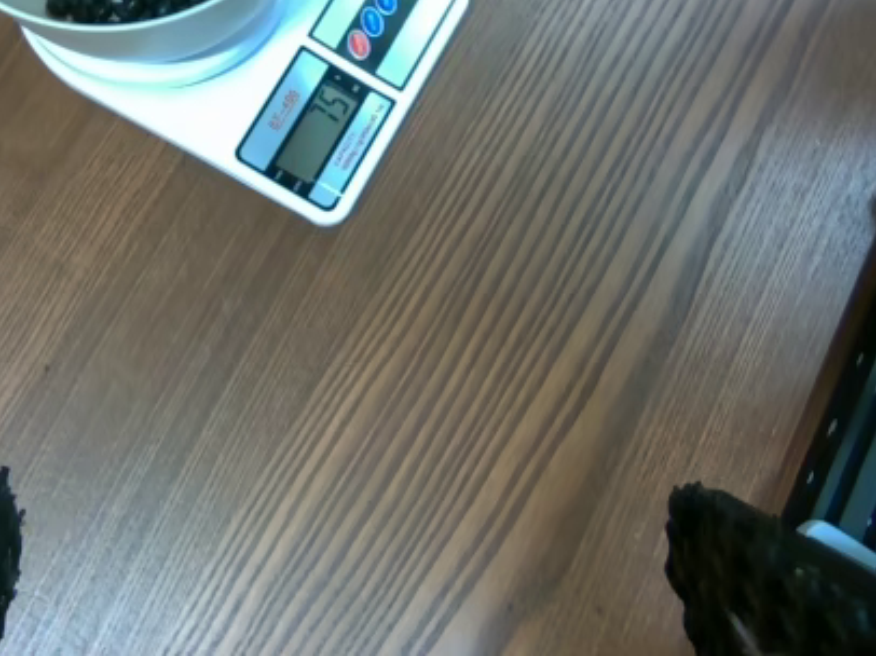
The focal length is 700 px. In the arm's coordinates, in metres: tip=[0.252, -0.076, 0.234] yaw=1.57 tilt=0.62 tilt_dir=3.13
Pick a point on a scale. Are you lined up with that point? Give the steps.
Scale: pixel (283, 106)
Spot straight below the gripper: (354, 425)
Offset right in the image ≈ -0.036 m
Offset up in the image ≈ 0.154 m
Image right, in the arm's axes = (cos(yaw), sin(yaw)) = (cos(1.57), sin(1.57)) = (0.001, 1.000)
Image up, in the arm's axes = (-sin(yaw), cos(yaw)) = (-1.000, 0.001)
Move = offset right · image right + offset up · image up = -0.036 · (0.001, 1.000) + 0.154 · (-1.000, 0.001) = (-0.154, -0.036) m
Target = tip + move = (0.252, -0.076) + (-0.154, -0.036) = (0.098, -0.112) m
Length of the move = √((-0.154)² + (-0.036)²) = 0.158 m
Lined up (within 0.02 m)? 0.158 ≥ 0.02, so no
